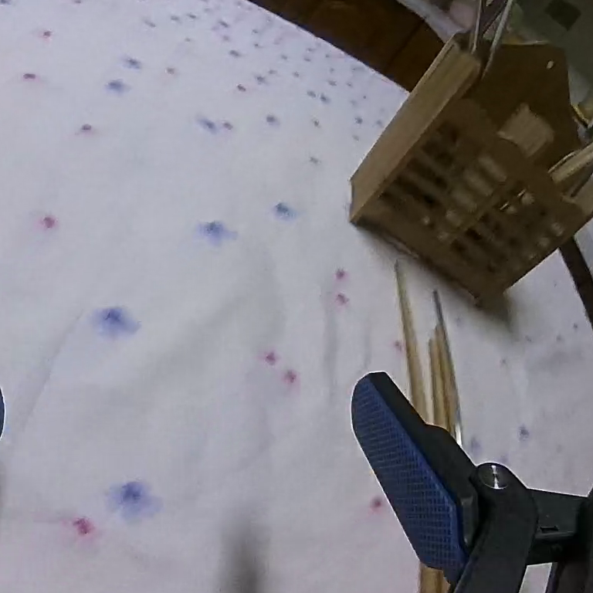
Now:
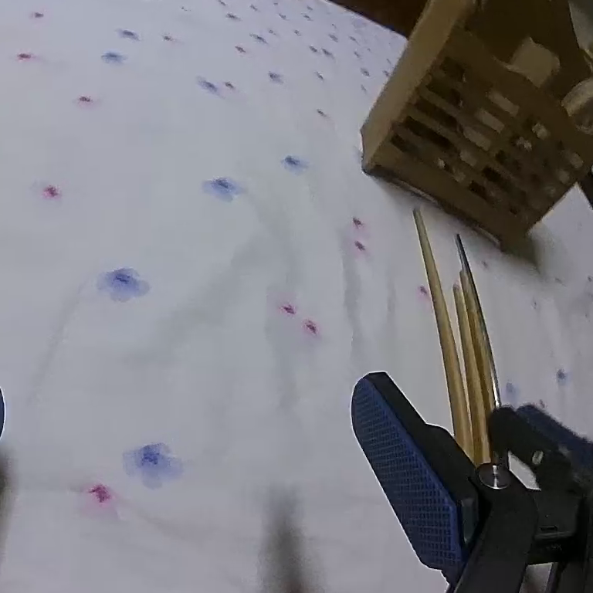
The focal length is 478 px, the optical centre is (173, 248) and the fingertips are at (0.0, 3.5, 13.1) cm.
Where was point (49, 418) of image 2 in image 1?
[35, 450]
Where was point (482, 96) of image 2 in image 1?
[474, 160]
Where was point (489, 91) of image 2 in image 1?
[481, 155]
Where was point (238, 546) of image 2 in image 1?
[209, 581]
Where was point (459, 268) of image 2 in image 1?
[434, 323]
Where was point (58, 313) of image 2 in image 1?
[48, 346]
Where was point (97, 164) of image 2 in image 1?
[94, 197]
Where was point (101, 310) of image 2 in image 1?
[90, 346]
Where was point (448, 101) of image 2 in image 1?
[440, 163]
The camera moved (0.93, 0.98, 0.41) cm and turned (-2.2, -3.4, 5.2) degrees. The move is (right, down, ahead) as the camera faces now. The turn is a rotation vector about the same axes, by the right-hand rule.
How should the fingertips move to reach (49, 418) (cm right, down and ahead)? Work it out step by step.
Match in image 1: (35, 450)
Lens distortion: large, but it mostly cancels out here
Corrected for the turn = (35, 450) rotated by (2.2, 3.4, -5.2) degrees = (84, 436)
Disparity in x = 84 - 49 = 35 px
Pixels from centre = 84 - 173 = -89 px
Depth = (focal length × move right - pixels from centre × move ahead) / disparity = (478 × 0.93 - (-89) × 0.41) / 35 = (444.54 - (-36.49)) / 35 = 481.03 / 35 = 13.7 cm
Right of the camera ≈ -3.8 cm
Down from the camera ≈ 5.3 cm
Offset = (right, down, depth) - fingertips = (-3.8, 5.3, 13.7) - (0.0, 3.5, 13.1) = (-3.8, 1.8, 0.6) cm
Between the fingers? no
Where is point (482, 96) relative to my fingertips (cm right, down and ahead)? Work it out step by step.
Match in image 1: (474, 160)
Lens distortion: too large to triangulate
Depth ≈ 23.0 cm
Right of the camera ≈ 18.5 cm
Down from the camera ≈ -9.0 cm
Offset = (right, down, depth) - fingertips = (18.5, -9.0, 23.0) - (0.0, 3.5, 13.1) = (18.5, -12.5, 9.9) cm
Between the fingers? no
